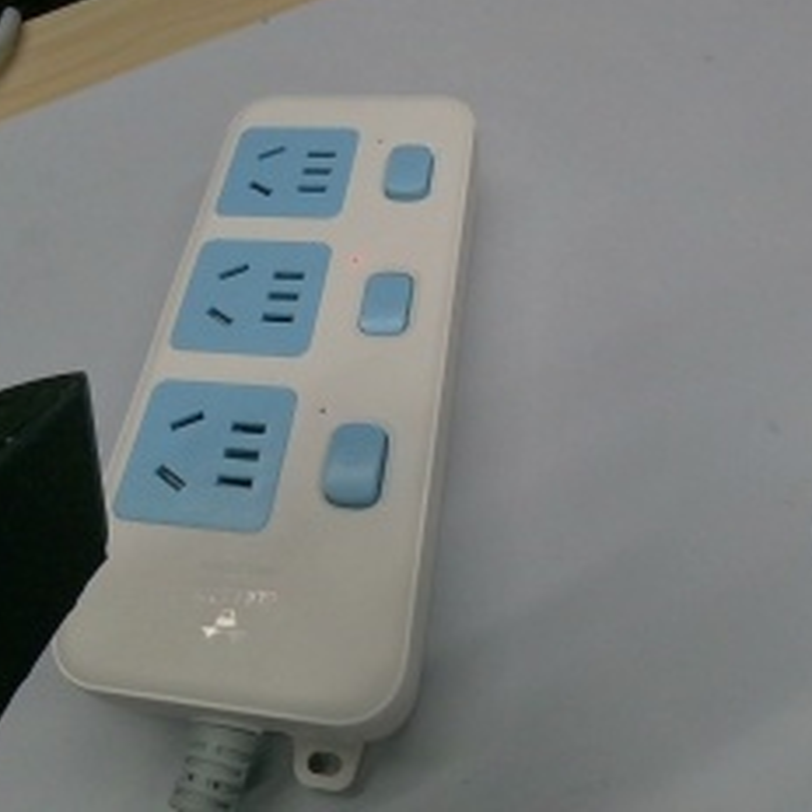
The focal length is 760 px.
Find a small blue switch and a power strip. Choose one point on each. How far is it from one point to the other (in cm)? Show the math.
Small blue switch: at (358, 446), depth ≈ 15.7 cm
Power strip: at (250, 621), depth ≈ 14.3 cm
Difference in the image plane ≈ 3.8 cm
Depth difference = 15.7 − 14.3 = 1.4 cm
Total distance = √(difference in the image plane² + depth difference²) = √(3.8² + 1.4²) = 4.0 cm
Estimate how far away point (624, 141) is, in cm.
23.5
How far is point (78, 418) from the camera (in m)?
0.086
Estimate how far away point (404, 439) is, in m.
0.159
